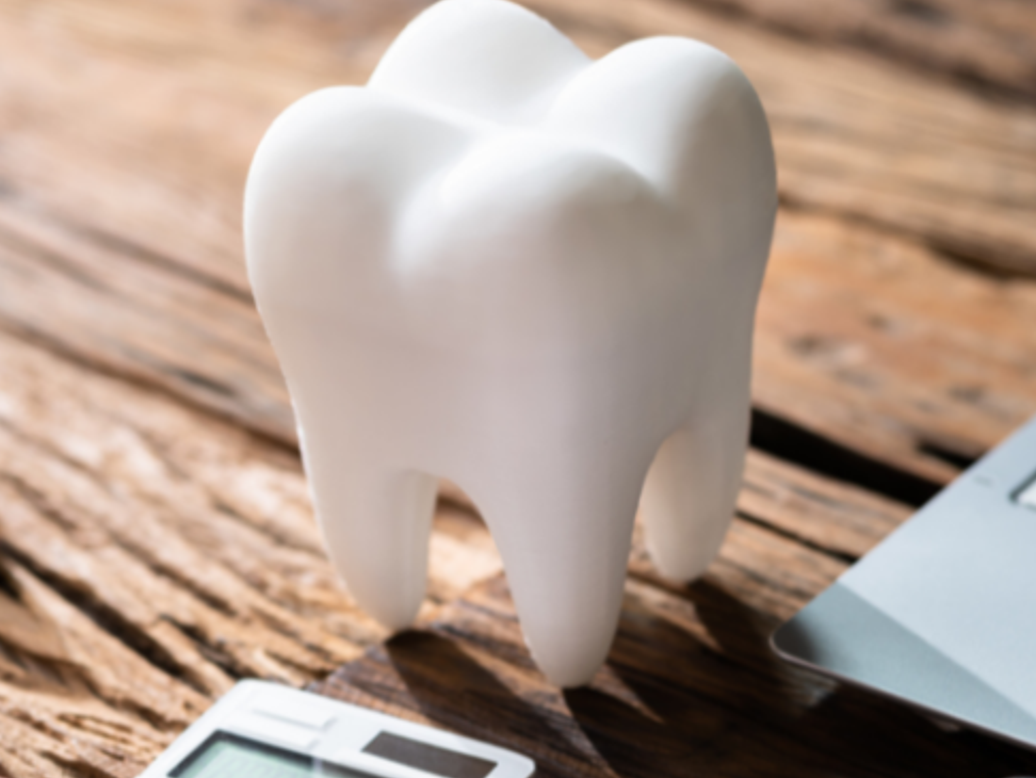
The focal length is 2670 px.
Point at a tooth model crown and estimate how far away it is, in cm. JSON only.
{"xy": [521, 303], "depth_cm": 66.6}
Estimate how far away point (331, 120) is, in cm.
68.2
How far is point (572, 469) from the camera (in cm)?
69.2
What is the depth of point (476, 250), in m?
0.66
